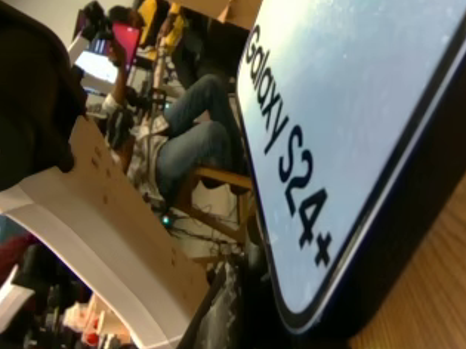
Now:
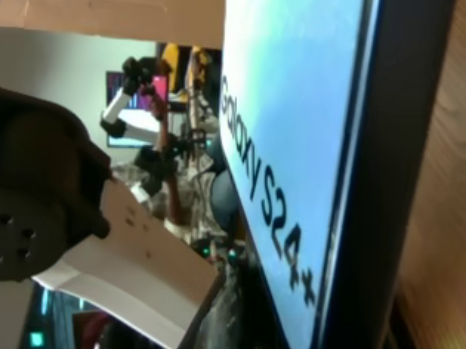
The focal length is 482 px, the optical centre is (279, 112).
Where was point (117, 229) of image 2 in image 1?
[81, 167]
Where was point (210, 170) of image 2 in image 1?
[163, 134]
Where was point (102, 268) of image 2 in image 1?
[56, 203]
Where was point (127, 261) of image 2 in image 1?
[85, 200]
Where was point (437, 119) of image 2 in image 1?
hidden
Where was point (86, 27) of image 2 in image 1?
out of view
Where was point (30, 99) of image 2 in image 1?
[20, 15]
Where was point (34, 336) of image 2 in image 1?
out of view
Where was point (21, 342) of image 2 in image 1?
out of view
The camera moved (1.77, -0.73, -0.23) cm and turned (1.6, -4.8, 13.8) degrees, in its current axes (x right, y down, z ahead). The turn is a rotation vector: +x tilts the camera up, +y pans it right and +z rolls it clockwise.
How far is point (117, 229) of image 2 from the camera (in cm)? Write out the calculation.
Same point in image 1: (81, 167)
Lens distortion: small
Corrected for the turn = (81, 167) rotated by (-1.6, 4.8, -13.8) degrees = (145, 219)
Shift in x = 145 − 117 = 28 px
Pixels from centre = 145 − 279 = -134 px
Depth = (focal length × move right − pixels from centre × move ahead) / shift = (482 × 1.77 − (-134) × (-0.23)) / 28 = (853.14 − 30.82) / 28 = 822.32 / 28 = 29.4 cm
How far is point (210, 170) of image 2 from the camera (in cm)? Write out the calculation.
Same point in image 1: (163, 134)
Lens distortion: small
Corrected for the turn = (163, 134) rotated by (-1.6, 4.8, -13.8) degrees = (214, 169)
Shift in x = 214 − 210 = 4 px, too small to triangulate
Depth by eye ≈ 208.2 cm
